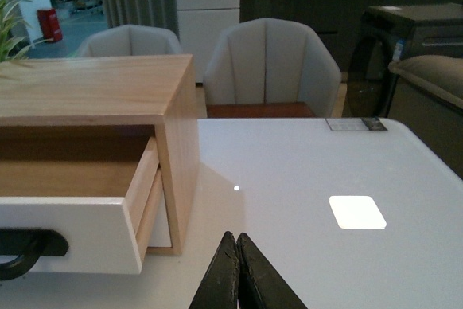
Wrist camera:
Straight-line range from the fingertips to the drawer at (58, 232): 19.6 centimeters.
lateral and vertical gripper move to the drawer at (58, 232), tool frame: Left 12.7 centimeters, down 9.6 centimeters.
